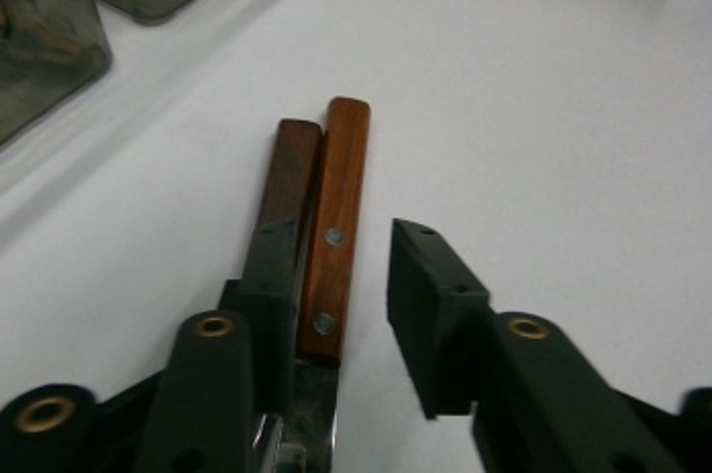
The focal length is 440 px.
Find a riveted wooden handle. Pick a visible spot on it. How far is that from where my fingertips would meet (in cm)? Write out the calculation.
Where the fingertips would meet: pixel (341, 257), depth ≈ 11.4 cm
Riveted wooden handle: pixel (331, 231), depth ≈ 12.4 cm
Forward = object depth − fingertip depth = 12.4 − 11.4 = 1.0 cm
Right of the fingertips ≈ -0.2 cm
Down from the fingertips ≈ -0.7 cm
Total distance = √(forward² + right² + down²) = √(1.0² + (-0.2)² + (-0.7)²) = 1.2 cm
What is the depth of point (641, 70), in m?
0.203
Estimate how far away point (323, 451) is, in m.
0.090
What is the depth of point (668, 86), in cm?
19.9
